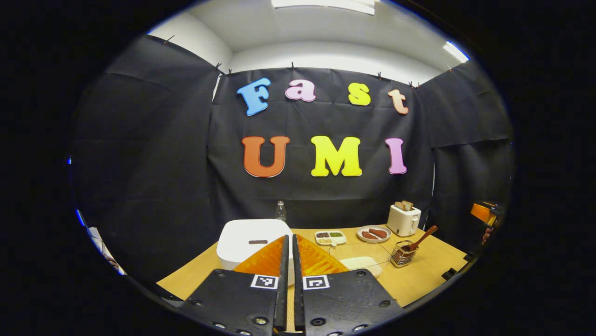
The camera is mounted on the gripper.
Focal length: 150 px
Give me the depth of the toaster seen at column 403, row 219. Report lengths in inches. 21.9 inches
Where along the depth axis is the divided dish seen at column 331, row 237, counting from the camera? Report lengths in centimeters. 67.0 centimeters
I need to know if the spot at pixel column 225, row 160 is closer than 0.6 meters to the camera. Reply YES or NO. NO
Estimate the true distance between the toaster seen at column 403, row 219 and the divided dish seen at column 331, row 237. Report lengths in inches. 15.2 inches
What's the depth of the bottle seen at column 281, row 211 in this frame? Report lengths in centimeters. 71.2 centimeters
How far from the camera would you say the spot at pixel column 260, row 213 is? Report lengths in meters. 0.899 meters
